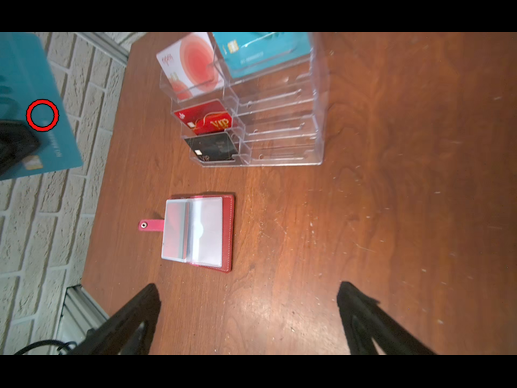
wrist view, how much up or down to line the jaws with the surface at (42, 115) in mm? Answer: 74 mm up
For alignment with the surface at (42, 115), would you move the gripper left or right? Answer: left
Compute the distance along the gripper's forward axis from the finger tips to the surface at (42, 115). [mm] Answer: 70 mm
